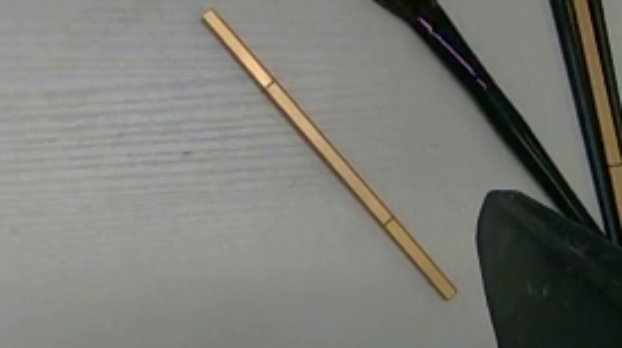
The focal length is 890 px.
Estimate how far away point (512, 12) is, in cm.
37.6
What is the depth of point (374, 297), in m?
0.355
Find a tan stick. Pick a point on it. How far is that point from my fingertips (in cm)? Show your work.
Where the fingertips would meet: at (219, 205), depth ≈ 14.9 cm
Tan stick: at (329, 154), depth ≈ 35.9 cm
Ahead = object depth - fingertip depth = 35.9 - 14.9 = 21.0 cm
Right of the fingertips ≈ 3.7 cm
Down from the fingertips ≈ 0.4 cm
Total distance = sqrt(ahead^2 + right^2 + down^2) = sqrt(21.0^2 + 3.7^2 + 0.4^2) = 21.3 cm
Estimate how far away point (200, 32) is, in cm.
36.6
